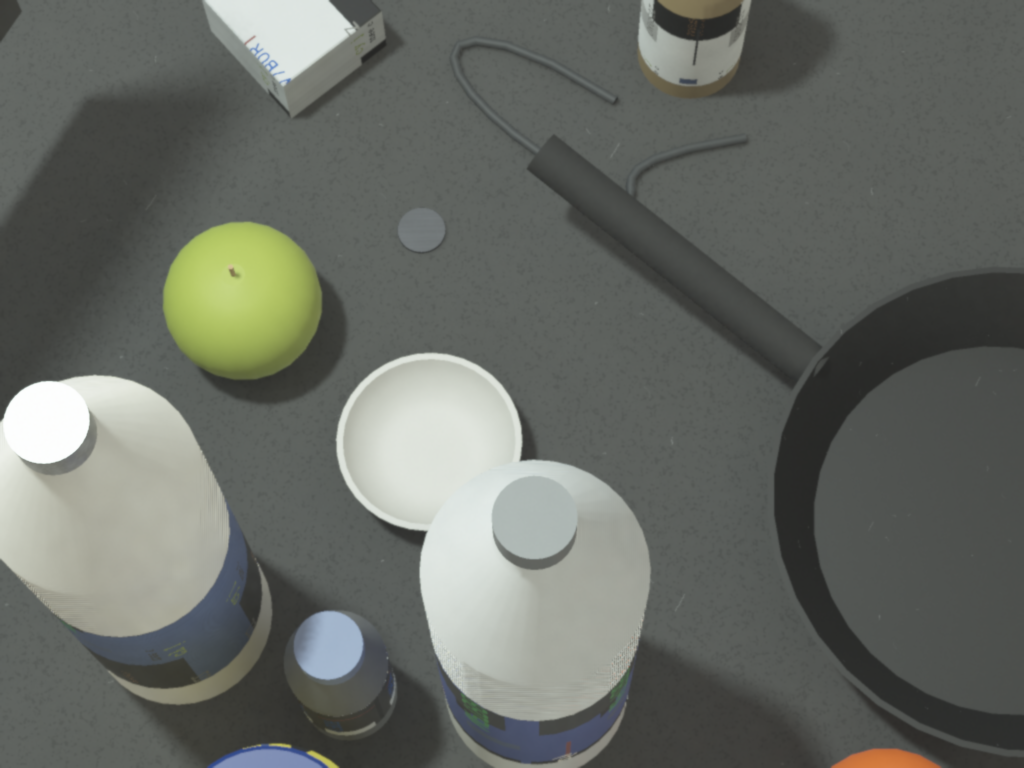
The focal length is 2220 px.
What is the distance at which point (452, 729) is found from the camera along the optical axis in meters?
1.059

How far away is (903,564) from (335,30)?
393 mm

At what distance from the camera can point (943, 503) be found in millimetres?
1087

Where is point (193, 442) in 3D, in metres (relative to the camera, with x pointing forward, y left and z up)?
(0.861, 0.124, -0.023)

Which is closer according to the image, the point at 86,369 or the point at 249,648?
the point at 249,648

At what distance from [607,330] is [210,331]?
0.203 meters

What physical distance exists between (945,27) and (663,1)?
183 millimetres

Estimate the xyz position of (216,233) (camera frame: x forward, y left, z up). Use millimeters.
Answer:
(1074, 143, 73)

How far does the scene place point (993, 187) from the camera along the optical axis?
114.5cm

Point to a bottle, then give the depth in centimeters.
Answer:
(341,674), 95.6 centimeters

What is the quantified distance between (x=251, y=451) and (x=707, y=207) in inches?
10.44

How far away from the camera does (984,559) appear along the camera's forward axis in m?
1.078

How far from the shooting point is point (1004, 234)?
1136mm

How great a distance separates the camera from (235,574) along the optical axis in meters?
0.958

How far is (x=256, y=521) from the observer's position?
109.3cm

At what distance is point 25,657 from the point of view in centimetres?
107.3

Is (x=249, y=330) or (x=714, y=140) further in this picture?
(x=714, y=140)
